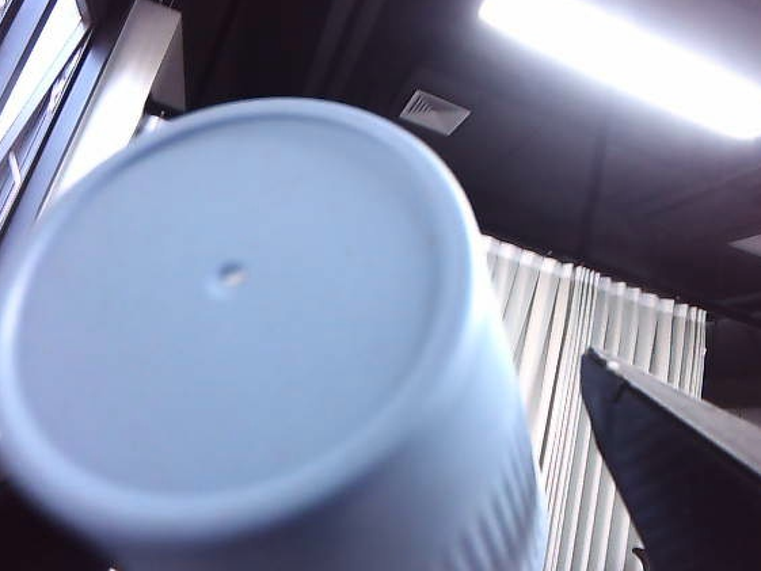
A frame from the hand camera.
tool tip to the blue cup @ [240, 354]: 6.4 centimeters
